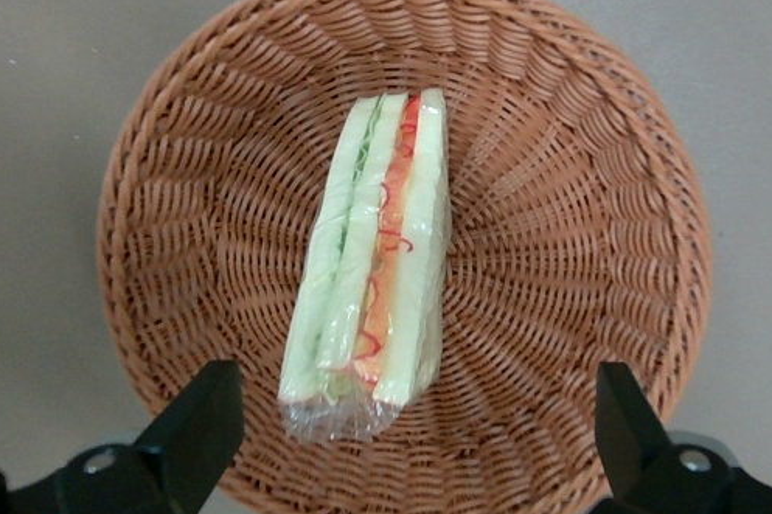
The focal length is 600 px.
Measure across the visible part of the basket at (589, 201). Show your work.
Actual span ≈ 29.0 cm
Edge pixels: (98, 250), (709, 250)
Span in the image = 709 - 98 = 611 px
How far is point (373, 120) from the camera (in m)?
0.286
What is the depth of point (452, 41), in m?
0.301
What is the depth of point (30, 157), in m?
0.340
